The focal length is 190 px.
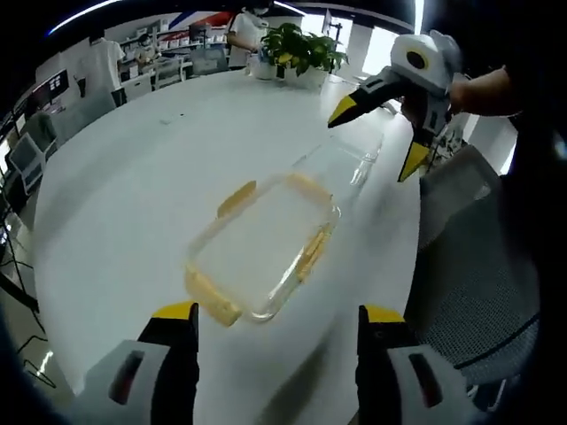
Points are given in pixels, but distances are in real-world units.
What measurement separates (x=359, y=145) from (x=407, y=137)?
1.167 feet

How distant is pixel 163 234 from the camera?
0.625ft

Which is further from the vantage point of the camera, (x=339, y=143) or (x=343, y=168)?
(x=339, y=143)

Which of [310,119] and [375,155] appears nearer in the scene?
[375,155]

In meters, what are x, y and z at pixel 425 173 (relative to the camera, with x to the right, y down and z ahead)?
(0.353, -0.109, 0.349)

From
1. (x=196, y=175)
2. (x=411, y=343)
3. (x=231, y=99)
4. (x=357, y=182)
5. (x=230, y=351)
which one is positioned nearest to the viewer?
(x=411, y=343)

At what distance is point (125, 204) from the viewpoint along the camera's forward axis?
20.7 centimetres

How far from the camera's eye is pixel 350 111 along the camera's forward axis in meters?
0.19

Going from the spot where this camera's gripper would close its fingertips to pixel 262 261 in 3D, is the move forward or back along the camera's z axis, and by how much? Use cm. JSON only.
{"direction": "forward", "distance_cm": 6.5}

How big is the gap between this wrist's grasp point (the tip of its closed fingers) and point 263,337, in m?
0.06

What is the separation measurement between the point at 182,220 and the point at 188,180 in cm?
7.5

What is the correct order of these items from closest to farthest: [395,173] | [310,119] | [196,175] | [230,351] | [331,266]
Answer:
1. [230,351]
2. [331,266]
3. [196,175]
4. [395,173]
5. [310,119]

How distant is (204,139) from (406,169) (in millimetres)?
343

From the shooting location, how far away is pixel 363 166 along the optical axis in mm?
329

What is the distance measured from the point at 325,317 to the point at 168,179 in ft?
0.92

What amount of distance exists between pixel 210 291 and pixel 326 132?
40.4 cm

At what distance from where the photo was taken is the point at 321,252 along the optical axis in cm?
20.3

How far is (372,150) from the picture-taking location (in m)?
0.39

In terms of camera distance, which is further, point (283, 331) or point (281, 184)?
point (281, 184)

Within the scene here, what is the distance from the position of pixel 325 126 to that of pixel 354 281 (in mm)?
389

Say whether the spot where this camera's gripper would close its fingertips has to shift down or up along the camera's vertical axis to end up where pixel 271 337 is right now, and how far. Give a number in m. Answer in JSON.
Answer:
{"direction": "down", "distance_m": 0.056}

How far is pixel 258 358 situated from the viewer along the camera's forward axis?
0.426 feet

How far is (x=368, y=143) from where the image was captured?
406 mm

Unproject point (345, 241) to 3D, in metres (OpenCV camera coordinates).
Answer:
(0.077, 0.027, 0.218)

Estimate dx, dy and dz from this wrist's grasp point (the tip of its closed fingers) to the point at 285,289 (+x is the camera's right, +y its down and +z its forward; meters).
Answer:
(0.007, 0.018, 0.050)

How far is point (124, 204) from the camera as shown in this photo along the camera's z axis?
8.12 inches

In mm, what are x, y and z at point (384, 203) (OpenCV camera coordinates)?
(169, -25, 273)
